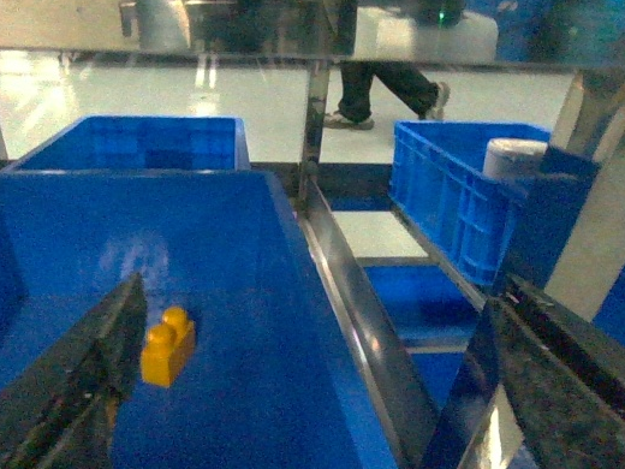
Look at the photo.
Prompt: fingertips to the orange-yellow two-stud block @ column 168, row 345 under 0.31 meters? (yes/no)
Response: no

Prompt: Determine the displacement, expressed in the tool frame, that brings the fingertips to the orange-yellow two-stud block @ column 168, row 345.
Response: left 0.112 meters, down 0.307 meters and forward 0.263 meters

